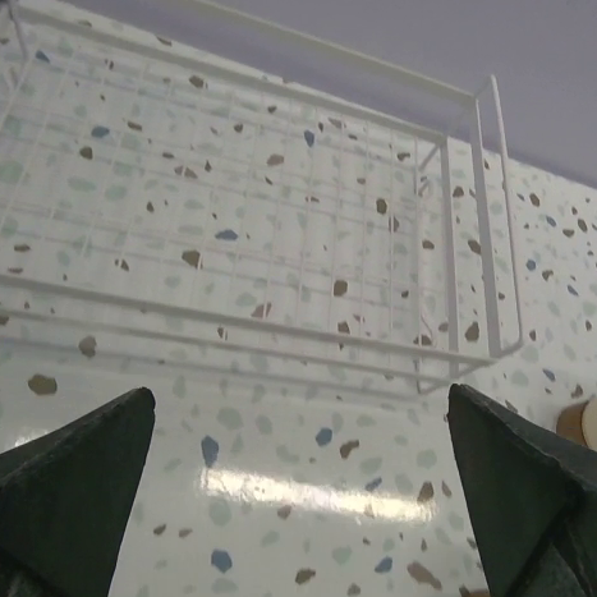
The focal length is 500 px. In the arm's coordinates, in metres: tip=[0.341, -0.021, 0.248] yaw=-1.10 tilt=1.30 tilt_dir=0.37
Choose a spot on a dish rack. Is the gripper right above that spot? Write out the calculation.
Dish rack: pixel (148, 198)
Where the gripper would land: (206, 481)
Gap right in the image: about -0.071 m
Gap up in the image: about 0.228 m
Image right, in the arm's axes = (cos(yaw), sin(yaw)) = (cos(-1.10), sin(-1.10)) = (0.454, -0.891)
Image up, in the arm's axes = (-sin(yaw), cos(yaw)) = (0.891, 0.454)
Move = gap right * image right + gap up * image up = -0.071 * (0.454, -0.891) + 0.228 * (0.891, 0.454) = (0.171, 0.167) m
Goal = tip + move = (0.341, -0.021) + (0.171, 0.167) = (0.512, 0.146) m
Length of the move = sqrt(0.171^2 + 0.167^2) = 0.239 m
Lined up (within 0.02 m)? 0.239 >= 0.02, so no
